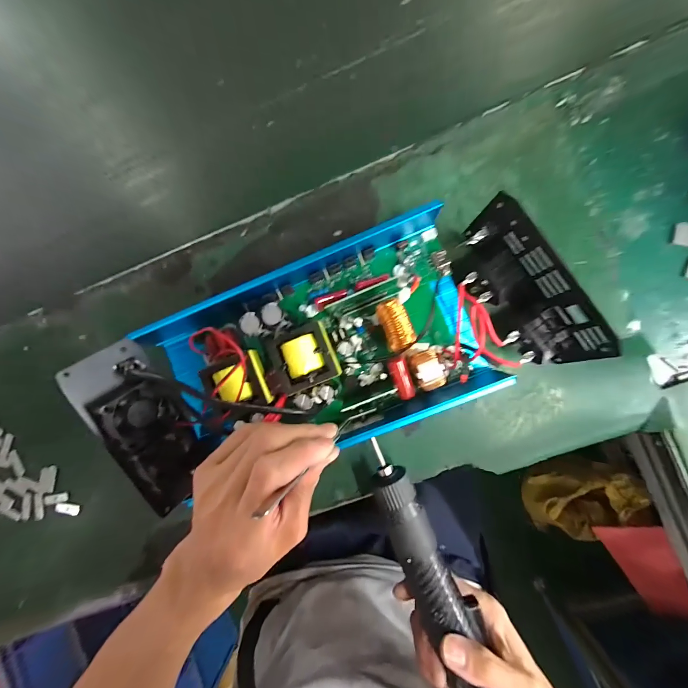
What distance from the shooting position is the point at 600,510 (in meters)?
0.83

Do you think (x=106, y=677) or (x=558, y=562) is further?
(x=558, y=562)

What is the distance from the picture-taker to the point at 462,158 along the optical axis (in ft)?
0.87

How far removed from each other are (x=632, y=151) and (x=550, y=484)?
0.90 meters

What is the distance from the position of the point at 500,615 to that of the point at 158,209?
1.38 meters

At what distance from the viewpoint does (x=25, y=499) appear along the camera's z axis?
0.29m

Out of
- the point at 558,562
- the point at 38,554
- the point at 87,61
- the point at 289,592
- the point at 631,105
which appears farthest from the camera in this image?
the point at 558,562

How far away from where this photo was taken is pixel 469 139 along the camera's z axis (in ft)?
0.87

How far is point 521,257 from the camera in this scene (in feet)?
0.76

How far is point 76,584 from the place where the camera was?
32.5cm

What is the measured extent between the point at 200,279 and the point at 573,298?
0.31 meters

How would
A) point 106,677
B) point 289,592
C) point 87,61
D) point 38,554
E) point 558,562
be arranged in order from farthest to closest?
point 558,562
point 87,61
point 289,592
point 38,554
point 106,677

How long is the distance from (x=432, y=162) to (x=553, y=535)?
111.6 centimetres

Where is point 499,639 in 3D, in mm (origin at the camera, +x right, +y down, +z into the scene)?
(121, 230, 232)

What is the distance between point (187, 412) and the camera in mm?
253

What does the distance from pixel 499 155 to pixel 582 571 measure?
1.13 metres

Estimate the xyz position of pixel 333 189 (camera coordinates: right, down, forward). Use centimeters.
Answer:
(-1.0, -14.7, 28.4)

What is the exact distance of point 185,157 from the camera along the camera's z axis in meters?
0.99

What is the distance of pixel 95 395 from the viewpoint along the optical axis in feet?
0.70

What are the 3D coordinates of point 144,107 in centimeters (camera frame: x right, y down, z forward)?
(-58.1, -69.1, 87.1)

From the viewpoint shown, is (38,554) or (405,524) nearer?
(405,524)

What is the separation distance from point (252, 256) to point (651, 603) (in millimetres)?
1168

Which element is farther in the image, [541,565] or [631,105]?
[541,565]
